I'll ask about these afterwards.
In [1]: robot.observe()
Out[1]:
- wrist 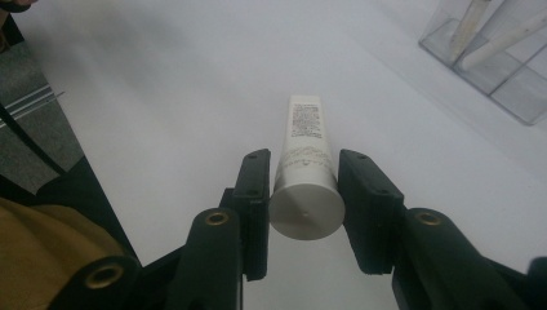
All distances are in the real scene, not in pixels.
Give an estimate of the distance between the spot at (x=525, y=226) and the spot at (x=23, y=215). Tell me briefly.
Estimated: 41.2 cm.

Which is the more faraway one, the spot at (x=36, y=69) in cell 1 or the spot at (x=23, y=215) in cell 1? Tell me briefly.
Probably the spot at (x=36, y=69) in cell 1.

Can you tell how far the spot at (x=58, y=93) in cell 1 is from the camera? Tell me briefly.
I'd say 26.4 cm.

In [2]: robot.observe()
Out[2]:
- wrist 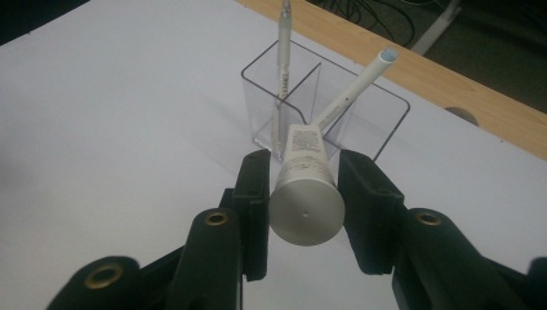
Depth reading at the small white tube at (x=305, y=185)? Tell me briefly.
I'd estimate 8.5 cm.

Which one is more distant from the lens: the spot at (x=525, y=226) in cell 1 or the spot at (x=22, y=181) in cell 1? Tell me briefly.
The spot at (x=22, y=181) in cell 1 is farther.

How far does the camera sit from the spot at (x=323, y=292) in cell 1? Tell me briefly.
Somewhere near 19.5 cm.

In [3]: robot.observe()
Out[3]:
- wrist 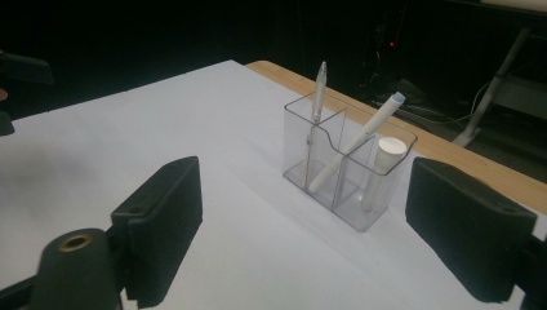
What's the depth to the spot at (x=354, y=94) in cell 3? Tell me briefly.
180.2 cm or so.

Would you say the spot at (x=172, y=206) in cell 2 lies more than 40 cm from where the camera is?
no

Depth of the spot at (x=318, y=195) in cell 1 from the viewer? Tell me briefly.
I'd say 8.6 cm.

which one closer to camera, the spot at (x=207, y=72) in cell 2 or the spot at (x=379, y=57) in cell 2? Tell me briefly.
The nearer one is the spot at (x=379, y=57) in cell 2.

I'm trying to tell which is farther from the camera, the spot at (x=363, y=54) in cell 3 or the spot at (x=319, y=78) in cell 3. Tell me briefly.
The farther one is the spot at (x=363, y=54) in cell 3.

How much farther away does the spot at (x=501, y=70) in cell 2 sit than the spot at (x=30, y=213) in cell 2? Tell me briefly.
It's 108.2 cm farther away.

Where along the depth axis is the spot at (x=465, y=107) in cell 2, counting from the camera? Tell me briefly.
That's 37.2 cm.

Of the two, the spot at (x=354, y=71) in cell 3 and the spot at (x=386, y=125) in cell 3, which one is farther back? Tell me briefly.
The more distant is the spot at (x=354, y=71) in cell 3.

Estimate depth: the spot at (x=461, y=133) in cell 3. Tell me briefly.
It's roughly 161.1 cm from the lens.

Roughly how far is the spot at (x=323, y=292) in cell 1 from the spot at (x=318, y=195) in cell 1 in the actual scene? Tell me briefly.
Roughly 13.9 cm in a straight line.

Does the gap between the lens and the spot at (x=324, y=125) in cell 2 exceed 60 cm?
no

